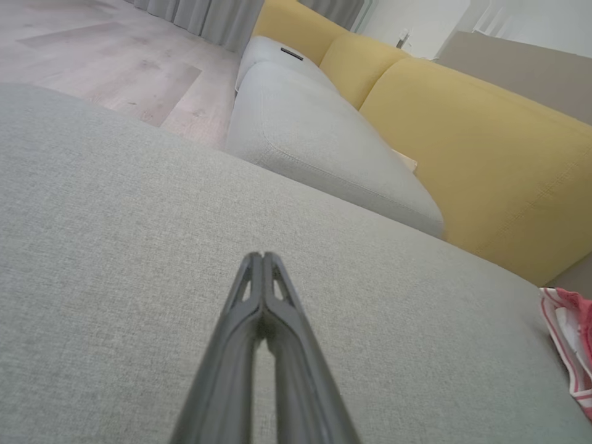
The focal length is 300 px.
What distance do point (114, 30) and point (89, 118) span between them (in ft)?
7.410

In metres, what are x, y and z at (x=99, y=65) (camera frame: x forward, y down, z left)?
(1.365, -0.767, 0.948)

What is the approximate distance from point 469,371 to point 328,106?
3.157 ft

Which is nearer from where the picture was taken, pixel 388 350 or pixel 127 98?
pixel 388 350

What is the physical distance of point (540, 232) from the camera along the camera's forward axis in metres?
0.751

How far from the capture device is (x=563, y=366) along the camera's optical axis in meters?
0.387

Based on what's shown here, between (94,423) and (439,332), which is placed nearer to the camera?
(94,423)

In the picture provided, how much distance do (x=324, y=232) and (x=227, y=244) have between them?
0.131 meters

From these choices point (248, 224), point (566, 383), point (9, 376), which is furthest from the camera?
point (566, 383)

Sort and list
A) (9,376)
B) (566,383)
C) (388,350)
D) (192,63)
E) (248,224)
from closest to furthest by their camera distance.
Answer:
(9,376)
(388,350)
(248,224)
(566,383)
(192,63)

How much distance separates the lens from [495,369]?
0.992ft

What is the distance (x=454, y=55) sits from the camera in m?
1.666

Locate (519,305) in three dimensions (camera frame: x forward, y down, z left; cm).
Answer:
(47.1, 12.5, -33.1)

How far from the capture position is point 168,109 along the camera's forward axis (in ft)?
4.419

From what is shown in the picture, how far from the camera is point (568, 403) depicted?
0.326 metres

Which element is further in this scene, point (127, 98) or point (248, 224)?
point (127, 98)

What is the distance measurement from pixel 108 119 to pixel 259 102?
58.9 centimetres

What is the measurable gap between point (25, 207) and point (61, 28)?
6.699 ft

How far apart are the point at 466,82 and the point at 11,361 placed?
1.301 m

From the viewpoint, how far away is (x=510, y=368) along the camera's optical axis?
317 mm

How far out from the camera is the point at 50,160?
0.764 ft

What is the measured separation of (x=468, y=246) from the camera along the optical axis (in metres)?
0.815

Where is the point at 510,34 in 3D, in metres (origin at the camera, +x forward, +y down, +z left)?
(1.698, -0.987, -1.129)
